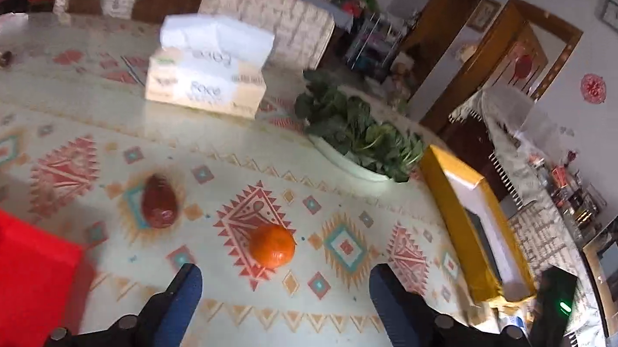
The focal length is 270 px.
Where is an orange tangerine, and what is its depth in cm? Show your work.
Location: (272, 244)
Edge pixels: (248, 243), (294, 249)
Size in pixels = √((294 − 248)² + (249 − 243)²) = 46 px
Real size ≈ 3.5 cm
Distance from the camera = focal length × real size ÷ size in pixels = 270 × 3.5 ÷ 46 = 20.5 cm
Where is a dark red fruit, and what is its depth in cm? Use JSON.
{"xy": [159, 201], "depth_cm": 17.4}
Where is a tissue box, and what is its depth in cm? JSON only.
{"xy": [207, 79], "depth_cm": 26.7}
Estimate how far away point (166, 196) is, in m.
0.18
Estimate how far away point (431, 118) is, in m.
2.48
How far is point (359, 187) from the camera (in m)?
0.34
